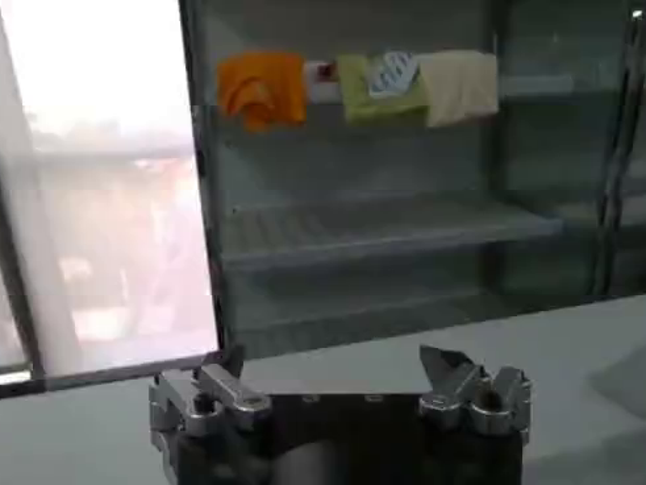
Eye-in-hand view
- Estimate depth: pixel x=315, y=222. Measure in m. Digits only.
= 1.22
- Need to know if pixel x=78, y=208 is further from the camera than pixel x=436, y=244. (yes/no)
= yes
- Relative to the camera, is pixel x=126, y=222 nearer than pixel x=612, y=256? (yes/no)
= no
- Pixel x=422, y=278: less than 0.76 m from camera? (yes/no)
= no
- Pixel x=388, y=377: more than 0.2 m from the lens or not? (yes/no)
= yes
